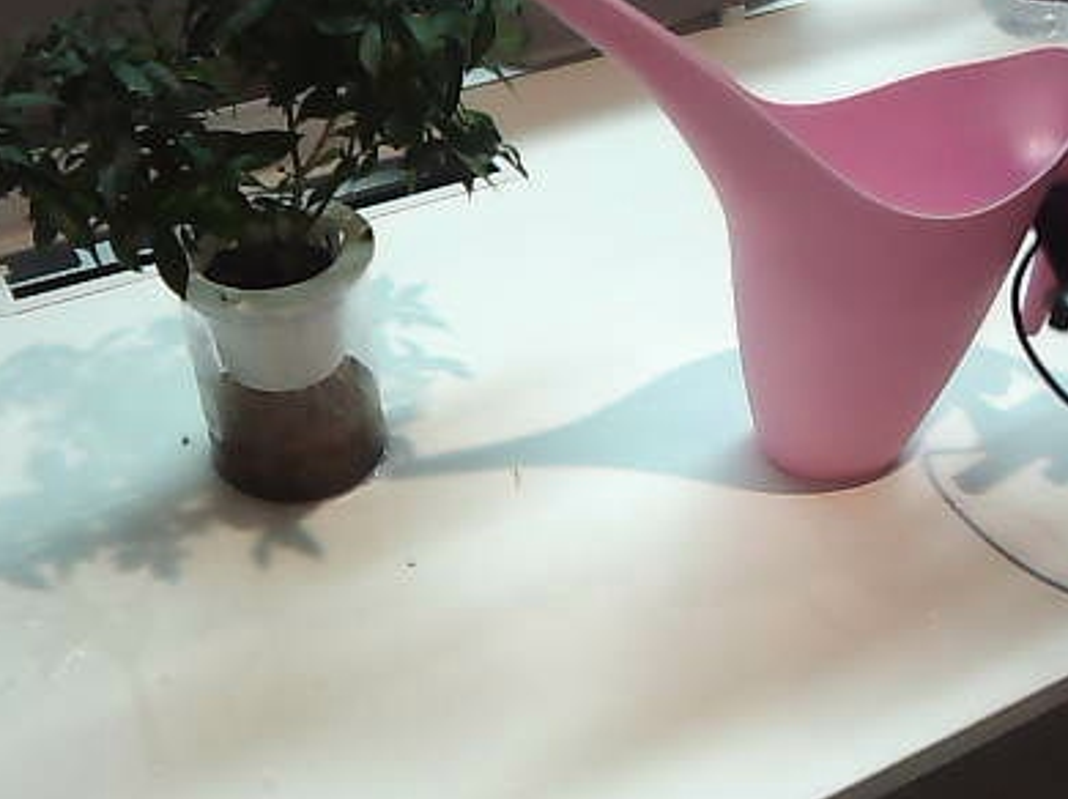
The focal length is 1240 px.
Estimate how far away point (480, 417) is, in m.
0.754
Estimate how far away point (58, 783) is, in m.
0.565
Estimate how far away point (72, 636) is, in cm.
63.0
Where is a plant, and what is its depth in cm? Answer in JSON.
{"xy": [310, 9], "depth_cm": 49.0}
